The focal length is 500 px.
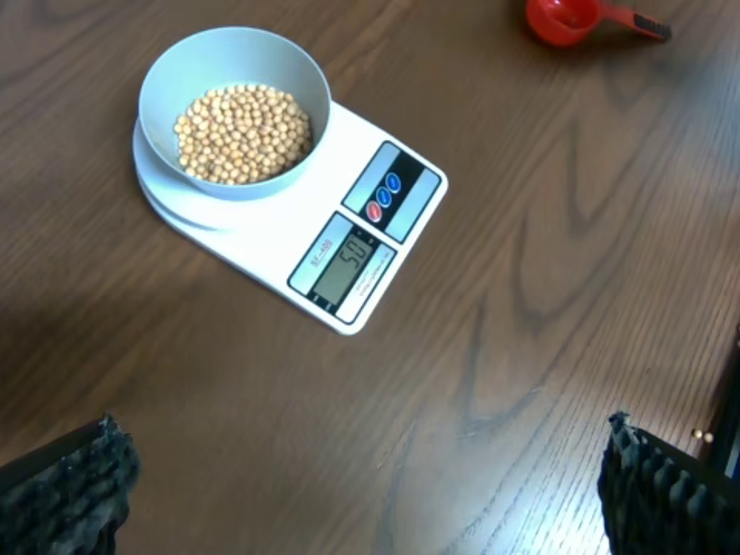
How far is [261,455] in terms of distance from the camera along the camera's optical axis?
1.097ft

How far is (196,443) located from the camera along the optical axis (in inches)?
13.08

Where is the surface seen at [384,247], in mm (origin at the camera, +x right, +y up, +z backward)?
(11, 22, -373)

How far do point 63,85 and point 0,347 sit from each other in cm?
21.1

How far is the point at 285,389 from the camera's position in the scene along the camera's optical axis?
349 mm

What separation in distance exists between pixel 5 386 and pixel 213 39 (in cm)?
26.8

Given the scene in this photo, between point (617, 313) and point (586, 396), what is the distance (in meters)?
0.07

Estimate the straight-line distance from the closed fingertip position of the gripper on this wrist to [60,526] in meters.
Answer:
0.05

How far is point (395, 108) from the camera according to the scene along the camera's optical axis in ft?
1.41

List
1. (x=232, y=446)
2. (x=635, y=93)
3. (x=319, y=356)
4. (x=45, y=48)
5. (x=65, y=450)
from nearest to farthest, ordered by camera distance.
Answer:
(x=65, y=450)
(x=232, y=446)
(x=319, y=356)
(x=45, y=48)
(x=635, y=93)

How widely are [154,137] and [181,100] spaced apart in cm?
4.8

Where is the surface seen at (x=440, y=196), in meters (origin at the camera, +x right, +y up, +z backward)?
(0.055, 0.064, -0.395)

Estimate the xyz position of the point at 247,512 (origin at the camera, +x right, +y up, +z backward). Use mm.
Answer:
(-79, -152, -323)

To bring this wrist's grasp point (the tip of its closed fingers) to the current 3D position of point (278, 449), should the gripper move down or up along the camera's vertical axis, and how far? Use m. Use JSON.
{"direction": "down", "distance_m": 0.082}

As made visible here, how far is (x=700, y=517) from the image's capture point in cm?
7.1

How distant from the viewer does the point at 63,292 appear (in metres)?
0.35

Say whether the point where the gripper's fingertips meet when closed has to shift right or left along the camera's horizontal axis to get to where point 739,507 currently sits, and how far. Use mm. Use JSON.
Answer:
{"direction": "right", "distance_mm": 49}

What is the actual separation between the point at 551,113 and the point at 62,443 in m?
0.46

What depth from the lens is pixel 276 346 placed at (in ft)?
1.17

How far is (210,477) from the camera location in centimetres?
32.7

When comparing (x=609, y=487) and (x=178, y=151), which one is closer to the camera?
(x=609, y=487)

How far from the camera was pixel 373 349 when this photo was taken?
14.37 inches

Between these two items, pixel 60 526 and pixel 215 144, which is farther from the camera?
pixel 215 144

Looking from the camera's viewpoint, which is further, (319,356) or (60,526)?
(319,356)

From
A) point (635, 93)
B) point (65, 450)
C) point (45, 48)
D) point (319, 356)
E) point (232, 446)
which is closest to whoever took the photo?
point (65, 450)

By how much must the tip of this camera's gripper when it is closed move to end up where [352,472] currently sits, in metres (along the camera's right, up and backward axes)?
(-0.012, -0.098, -0.243)

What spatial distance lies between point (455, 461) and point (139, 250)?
0.895ft
